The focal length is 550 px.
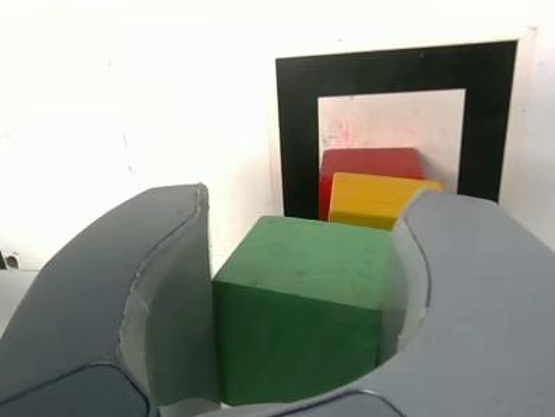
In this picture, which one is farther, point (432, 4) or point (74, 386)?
point (432, 4)

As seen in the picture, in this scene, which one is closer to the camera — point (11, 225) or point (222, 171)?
point (222, 171)

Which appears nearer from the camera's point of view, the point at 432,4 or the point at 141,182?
the point at 432,4

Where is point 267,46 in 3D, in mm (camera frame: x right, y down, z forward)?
(-5, -71, 247)

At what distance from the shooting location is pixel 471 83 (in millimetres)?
243

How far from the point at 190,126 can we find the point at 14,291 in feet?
0.517

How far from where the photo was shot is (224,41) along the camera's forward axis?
9.74 inches

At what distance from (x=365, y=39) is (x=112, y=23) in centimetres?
11.4

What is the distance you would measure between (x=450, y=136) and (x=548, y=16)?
5.7 centimetres

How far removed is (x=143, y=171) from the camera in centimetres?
27.5

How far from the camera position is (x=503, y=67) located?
0.787 ft

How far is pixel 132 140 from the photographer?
0.270 m

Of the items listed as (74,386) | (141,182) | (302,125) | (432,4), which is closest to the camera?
(74,386)

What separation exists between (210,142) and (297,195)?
1.95 inches

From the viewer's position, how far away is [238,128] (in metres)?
0.262

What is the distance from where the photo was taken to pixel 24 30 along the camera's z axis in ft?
0.837

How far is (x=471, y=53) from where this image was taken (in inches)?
9.41

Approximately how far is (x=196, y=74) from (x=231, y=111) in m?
0.023

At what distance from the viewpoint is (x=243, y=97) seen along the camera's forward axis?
0.256 m

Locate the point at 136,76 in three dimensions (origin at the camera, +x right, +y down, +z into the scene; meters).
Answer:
(-0.067, -0.063, 0.258)

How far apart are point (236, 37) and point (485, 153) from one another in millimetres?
121

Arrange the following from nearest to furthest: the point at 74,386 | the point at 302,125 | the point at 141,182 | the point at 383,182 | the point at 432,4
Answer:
the point at 74,386 → the point at 383,182 → the point at 432,4 → the point at 302,125 → the point at 141,182

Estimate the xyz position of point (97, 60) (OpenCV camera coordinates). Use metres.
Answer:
(-0.086, -0.071, 0.257)
